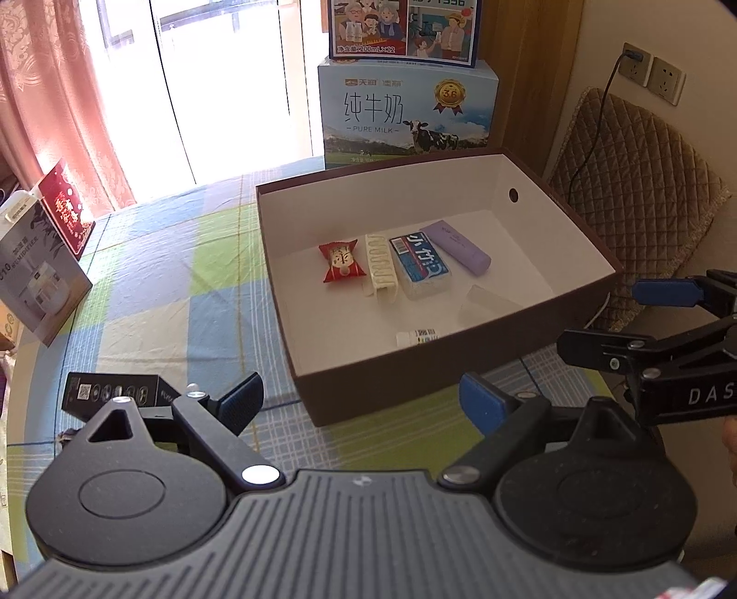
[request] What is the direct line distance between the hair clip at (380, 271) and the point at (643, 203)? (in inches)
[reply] 24.6 inches
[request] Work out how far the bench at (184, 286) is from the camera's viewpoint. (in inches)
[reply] 16.9 inches
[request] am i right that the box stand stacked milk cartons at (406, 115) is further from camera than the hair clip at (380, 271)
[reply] yes
